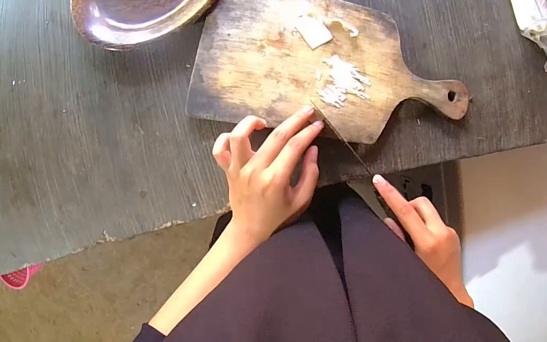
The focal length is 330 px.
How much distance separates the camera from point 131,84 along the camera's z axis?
1.136 ft

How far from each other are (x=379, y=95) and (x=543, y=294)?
606mm

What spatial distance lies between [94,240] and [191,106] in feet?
0.684

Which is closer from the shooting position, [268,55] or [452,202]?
[268,55]

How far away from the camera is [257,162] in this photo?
0.307m

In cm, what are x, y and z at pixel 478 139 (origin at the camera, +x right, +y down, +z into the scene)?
(26.6, -5.1, 36.8)

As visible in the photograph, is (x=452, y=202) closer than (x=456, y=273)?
No

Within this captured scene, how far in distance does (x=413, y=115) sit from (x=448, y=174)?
0.210 m

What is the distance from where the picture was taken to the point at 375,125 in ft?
1.132

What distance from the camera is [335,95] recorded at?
0.342 meters

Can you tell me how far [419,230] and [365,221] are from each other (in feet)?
0.181

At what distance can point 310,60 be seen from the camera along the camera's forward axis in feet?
1.109

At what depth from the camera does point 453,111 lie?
0.348 m

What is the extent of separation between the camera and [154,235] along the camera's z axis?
1343 mm

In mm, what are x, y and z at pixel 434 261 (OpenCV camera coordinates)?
(155, 84, 280)

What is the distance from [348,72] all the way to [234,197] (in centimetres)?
18.1

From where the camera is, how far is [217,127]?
0.355 metres

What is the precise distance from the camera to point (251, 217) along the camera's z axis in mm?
330

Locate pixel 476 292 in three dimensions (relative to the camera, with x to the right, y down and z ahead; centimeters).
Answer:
(37.9, 21.8, 49.5)

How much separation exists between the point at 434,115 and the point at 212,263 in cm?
31.3
